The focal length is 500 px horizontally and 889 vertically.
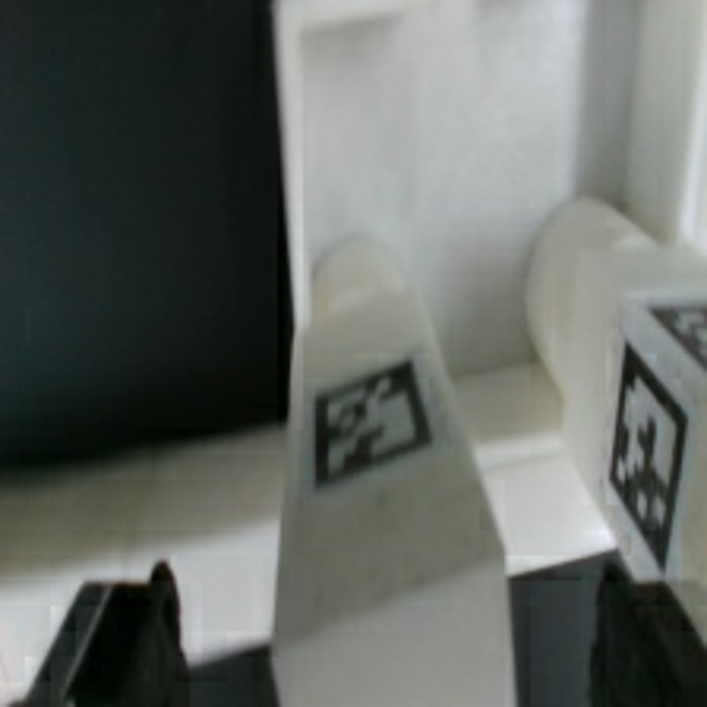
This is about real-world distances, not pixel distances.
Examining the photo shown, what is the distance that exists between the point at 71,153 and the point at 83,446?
0.166 feet

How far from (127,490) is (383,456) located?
9.6cm

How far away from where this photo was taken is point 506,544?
0.463ft

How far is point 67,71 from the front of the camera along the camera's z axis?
0.13m

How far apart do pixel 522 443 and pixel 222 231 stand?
0.298 feet

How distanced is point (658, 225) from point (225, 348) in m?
0.12

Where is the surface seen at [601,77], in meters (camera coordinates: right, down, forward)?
(0.069, -0.043, 0.142)

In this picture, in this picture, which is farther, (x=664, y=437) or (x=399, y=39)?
(x=399, y=39)

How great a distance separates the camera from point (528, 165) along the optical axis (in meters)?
0.15

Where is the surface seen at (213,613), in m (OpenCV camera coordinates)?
(-0.039, 0.040, 0.135)

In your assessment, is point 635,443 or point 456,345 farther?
point 456,345

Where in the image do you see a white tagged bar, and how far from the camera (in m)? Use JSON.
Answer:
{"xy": [386, 475], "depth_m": 0.083}

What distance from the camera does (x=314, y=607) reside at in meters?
0.07

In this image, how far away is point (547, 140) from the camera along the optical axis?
0.475 feet

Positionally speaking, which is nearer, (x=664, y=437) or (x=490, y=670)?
(x=490, y=670)

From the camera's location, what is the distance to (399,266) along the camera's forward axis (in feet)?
0.49

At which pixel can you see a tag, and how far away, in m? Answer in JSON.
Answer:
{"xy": [632, 348], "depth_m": 0.106}

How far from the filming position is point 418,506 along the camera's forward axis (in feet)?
0.26

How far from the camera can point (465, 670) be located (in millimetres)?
71
